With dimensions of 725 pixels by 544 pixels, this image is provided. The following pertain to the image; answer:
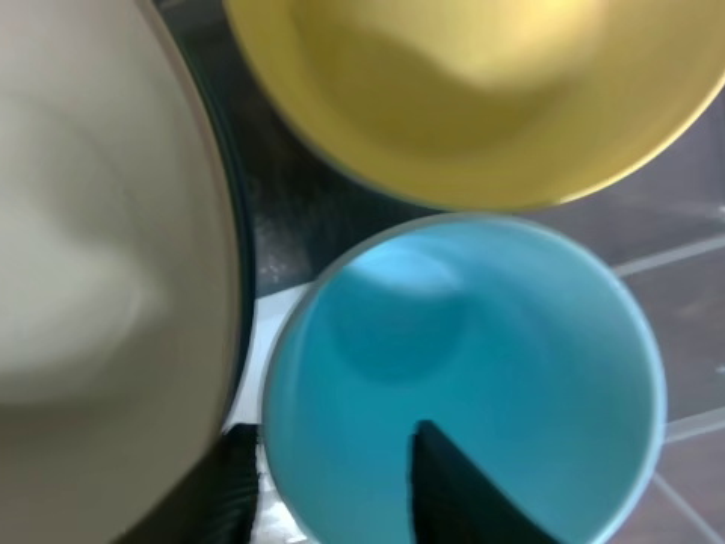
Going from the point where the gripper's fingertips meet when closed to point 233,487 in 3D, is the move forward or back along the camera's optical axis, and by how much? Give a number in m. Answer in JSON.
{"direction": "back", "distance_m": 0.027}

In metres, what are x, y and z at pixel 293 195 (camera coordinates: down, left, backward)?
(-0.027, 0.025, -0.172)

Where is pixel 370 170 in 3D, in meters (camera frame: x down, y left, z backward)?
(-0.026, -0.002, -0.128)

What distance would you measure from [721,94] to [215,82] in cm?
17.9

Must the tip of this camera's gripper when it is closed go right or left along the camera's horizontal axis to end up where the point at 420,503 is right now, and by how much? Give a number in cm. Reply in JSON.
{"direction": "right", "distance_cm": 1.8}

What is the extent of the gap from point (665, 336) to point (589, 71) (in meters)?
0.10

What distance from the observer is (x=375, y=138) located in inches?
6.38

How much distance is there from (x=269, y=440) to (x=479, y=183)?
8.9cm

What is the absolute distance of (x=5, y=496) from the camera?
118 millimetres

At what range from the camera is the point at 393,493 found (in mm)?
124

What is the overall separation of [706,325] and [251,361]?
17.1 cm

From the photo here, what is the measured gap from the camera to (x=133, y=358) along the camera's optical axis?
0.13 m

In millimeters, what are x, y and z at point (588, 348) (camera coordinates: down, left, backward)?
(18, -53, -120)

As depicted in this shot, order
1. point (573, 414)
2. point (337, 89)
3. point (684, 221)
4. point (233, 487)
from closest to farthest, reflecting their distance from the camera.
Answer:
1. point (233, 487)
2. point (573, 414)
3. point (337, 89)
4. point (684, 221)

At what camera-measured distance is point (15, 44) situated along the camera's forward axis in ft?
0.38

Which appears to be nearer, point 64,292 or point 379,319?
point 64,292

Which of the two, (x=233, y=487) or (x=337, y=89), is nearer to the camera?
(x=233, y=487)

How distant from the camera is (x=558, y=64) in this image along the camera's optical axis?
16.3cm

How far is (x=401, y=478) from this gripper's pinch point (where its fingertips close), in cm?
4.5

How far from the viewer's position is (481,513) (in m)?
0.06

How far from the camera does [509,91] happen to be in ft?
0.54

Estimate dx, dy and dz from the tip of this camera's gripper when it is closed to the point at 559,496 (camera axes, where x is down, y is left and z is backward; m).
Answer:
(0.017, -0.054, -0.020)

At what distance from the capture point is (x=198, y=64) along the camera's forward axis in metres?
0.16

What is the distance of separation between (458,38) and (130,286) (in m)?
0.13

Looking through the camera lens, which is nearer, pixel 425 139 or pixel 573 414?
pixel 573 414

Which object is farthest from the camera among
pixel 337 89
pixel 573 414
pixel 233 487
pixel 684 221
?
pixel 684 221

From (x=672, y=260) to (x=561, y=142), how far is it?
0.250ft
